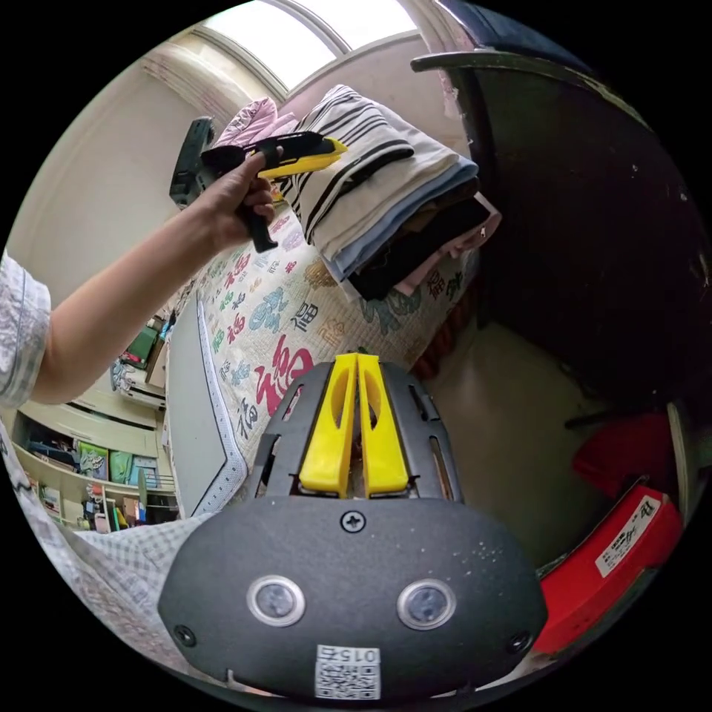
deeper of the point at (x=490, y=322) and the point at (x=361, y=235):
the point at (x=490, y=322)
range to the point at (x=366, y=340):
41 cm
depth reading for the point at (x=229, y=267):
95 cm
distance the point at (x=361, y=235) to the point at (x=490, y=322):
63 cm
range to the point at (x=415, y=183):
22 cm
